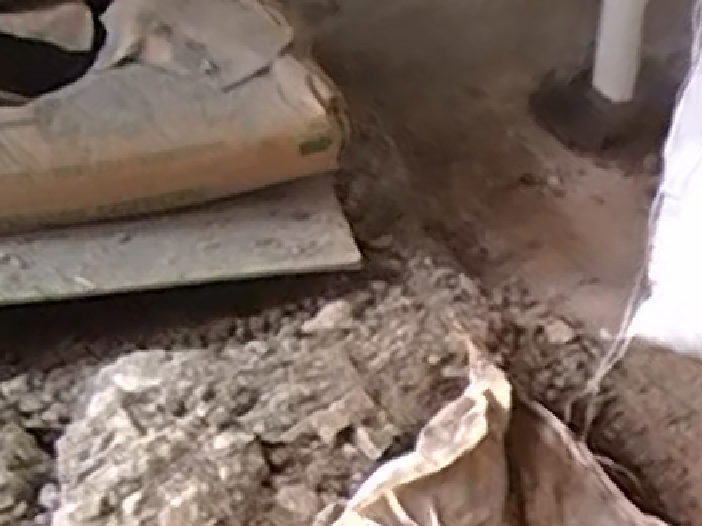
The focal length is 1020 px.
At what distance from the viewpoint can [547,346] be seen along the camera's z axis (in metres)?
0.99

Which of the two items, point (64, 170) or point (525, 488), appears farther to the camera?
point (64, 170)

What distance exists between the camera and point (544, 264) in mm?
1186

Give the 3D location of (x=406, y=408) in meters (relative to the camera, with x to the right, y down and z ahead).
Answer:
(0.046, 0.121, 0.852)

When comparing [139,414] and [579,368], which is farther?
[579,368]

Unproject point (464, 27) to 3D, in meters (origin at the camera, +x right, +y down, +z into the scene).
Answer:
(0.154, -0.320, 1.396)

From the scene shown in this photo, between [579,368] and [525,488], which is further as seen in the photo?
[579,368]

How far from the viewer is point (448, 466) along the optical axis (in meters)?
0.72

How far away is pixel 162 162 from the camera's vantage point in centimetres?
98.7

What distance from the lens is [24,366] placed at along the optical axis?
96.3cm

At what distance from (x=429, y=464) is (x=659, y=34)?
895 millimetres

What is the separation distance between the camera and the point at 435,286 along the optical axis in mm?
1033

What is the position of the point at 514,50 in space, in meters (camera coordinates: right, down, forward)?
(0.225, -0.294, 1.419)

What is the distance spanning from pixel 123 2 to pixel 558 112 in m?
0.65

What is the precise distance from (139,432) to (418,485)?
21.7 cm

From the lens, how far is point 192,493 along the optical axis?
714 mm

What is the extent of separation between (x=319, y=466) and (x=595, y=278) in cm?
48.1

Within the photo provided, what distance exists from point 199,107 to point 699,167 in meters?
0.47

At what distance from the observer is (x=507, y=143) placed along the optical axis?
55.62 inches

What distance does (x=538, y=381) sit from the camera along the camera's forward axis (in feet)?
3.10

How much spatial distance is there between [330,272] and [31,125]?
321 millimetres
